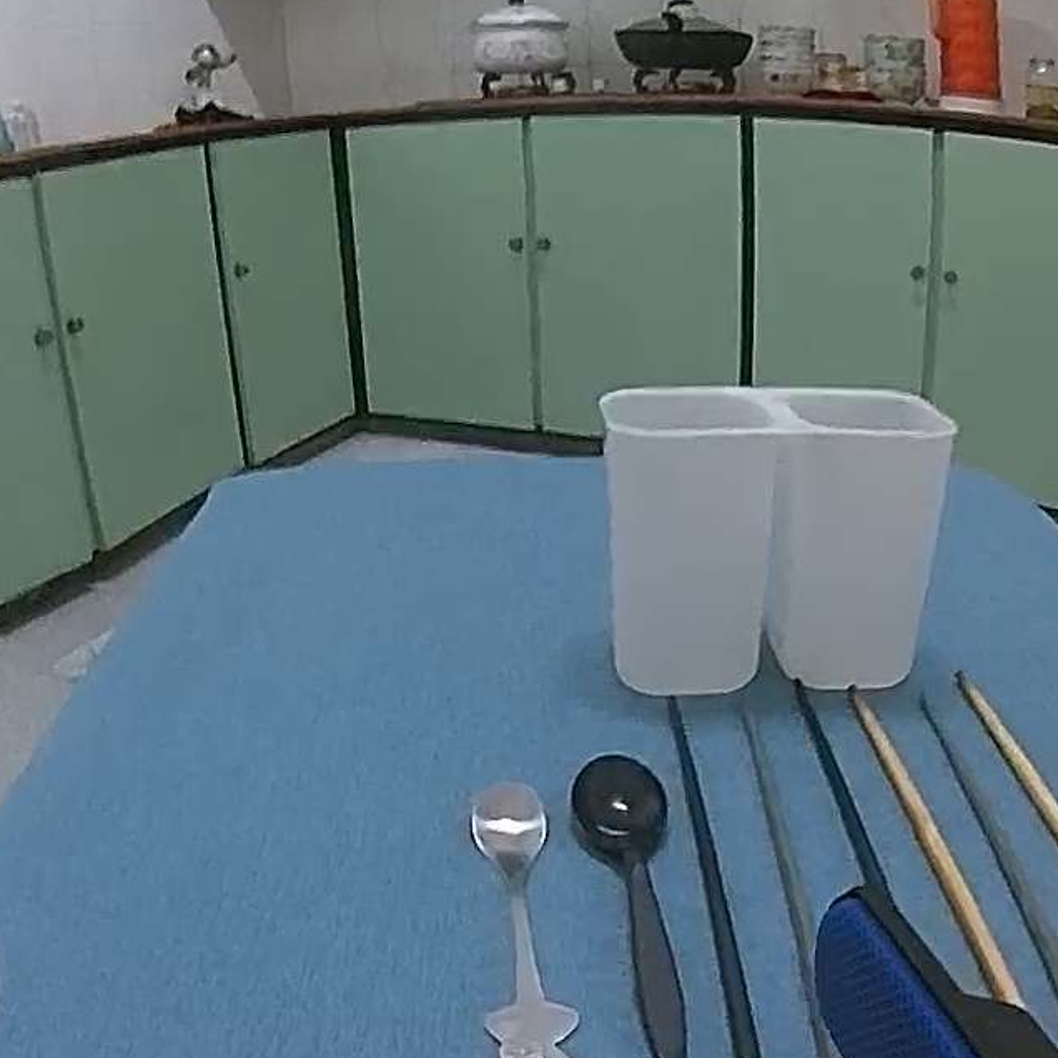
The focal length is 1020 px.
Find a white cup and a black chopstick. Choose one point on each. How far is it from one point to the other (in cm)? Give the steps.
White cup: at (686, 453), depth ≈ 38.6 cm
Black chopstick: at (714, 887), depth ≈ 32.8 cm
Difference in the image plane ≈ 15.5 cm
Depth difference = 38.6 − 32.8 = 5.8 cm
Total distance = √(difference in the image plane² + depth difference²) = √(15.5² + 5.8²) = 16.5 cm
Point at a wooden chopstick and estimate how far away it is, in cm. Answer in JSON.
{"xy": [1047, 805], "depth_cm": 33.8}
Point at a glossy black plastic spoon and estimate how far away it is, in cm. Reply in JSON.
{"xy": [621, 812], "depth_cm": 35.1}
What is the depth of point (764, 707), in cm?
42.5
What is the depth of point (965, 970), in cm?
28.1
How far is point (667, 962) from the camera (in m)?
0.295
